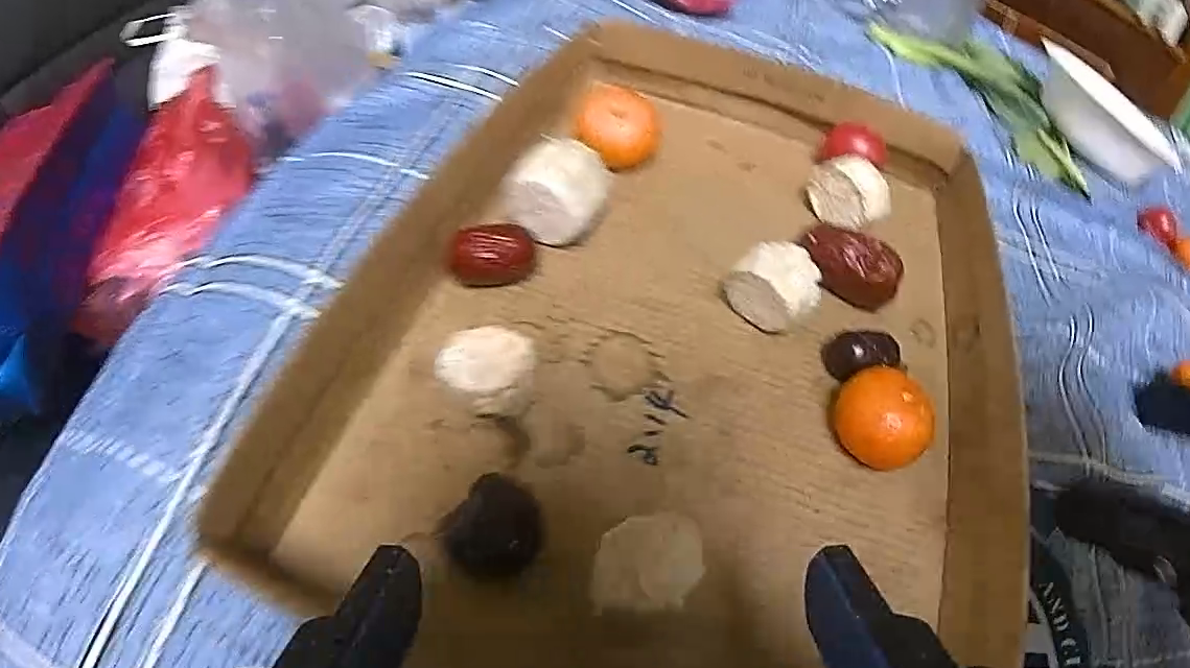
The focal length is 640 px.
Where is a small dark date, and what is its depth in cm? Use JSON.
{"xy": [861, 354], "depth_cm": 20.5}
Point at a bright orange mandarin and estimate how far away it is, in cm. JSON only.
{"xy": [884, 416], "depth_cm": 18.4}
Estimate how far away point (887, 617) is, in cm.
8.6
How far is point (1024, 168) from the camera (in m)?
0.347
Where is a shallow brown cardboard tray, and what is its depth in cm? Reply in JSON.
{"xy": [983, 329], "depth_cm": 21.9}
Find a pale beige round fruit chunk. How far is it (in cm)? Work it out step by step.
Pixel: (649, 561)
Edge pixels: (591, 563), (706, 563)
Size in pixels = 706 - 591 = 115 px
Real size: about 2.6 cm
Depth = focal length * real size / size in pixels = 640 * 2.6 / 115 = 14.5 cm
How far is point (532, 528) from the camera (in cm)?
16.0
